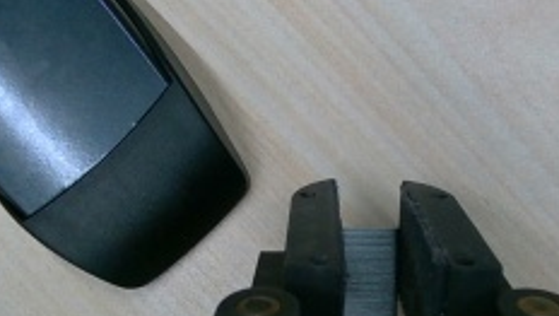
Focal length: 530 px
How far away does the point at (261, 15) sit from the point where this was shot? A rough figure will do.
0.13 m

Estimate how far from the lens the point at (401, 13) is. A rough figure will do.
0.12 m

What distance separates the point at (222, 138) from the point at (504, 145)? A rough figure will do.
0.06 m

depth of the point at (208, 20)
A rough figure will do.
0.13 m

